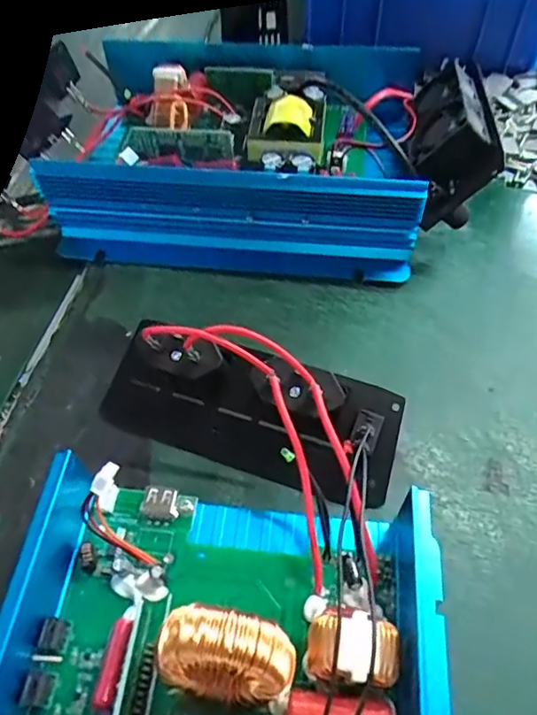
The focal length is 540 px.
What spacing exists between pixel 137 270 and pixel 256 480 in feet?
0.486

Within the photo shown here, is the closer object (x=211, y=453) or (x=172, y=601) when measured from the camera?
(x=172, y=601)

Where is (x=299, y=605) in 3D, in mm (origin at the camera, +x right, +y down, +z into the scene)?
(12, 94, 204)

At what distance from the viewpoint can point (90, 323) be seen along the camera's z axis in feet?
0.973

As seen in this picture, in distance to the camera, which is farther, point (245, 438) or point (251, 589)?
point (245, 438)

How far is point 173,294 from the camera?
310mm

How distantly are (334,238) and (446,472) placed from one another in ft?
0.460

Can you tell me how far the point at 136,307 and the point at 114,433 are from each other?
0.255ft

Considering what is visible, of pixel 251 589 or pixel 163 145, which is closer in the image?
pixel 251 589

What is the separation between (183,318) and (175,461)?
0.276 ft

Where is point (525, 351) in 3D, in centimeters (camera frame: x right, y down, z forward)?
(13.7, -0.3, 28.7)

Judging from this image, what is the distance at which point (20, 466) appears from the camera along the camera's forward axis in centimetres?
25.2

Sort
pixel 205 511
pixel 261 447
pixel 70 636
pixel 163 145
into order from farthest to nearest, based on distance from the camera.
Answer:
pixel 163 145
pixel 261 447
pixel 205 511
pixel 70 636

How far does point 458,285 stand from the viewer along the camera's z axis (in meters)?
0.314

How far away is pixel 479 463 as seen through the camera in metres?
0.255

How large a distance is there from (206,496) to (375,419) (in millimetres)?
84

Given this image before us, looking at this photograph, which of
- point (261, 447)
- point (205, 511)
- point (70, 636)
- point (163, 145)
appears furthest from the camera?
point (163, 145)

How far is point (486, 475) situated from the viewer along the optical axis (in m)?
0.251

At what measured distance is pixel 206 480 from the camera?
0.821 feet

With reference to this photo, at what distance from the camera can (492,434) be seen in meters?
0.264

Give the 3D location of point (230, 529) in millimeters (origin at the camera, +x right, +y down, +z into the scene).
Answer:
(-16, 73, 227)

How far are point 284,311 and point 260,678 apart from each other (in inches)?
7.39

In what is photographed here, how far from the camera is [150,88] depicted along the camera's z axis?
347mm
